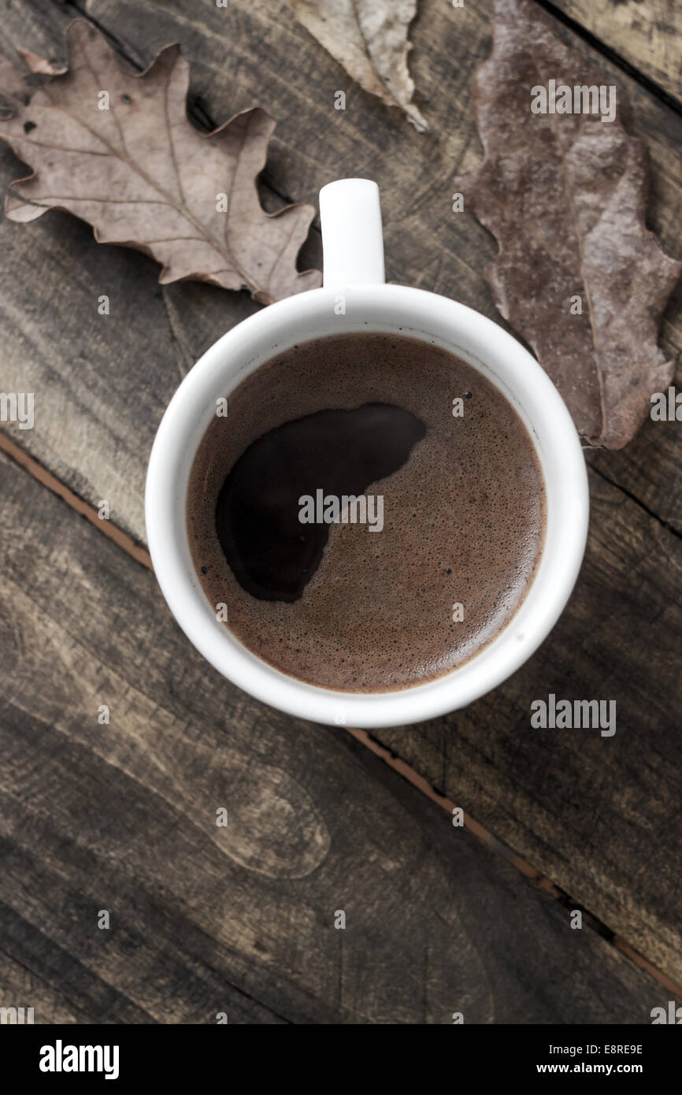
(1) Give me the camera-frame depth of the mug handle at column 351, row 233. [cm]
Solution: 23.7 cm
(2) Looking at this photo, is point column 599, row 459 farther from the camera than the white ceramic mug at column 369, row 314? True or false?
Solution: true
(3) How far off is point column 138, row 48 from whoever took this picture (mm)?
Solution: 288 mm
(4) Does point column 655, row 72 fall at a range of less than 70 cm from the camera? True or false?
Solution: true
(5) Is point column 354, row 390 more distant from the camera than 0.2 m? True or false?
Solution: true
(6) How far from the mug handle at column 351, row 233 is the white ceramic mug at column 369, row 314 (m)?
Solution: 0.017 m
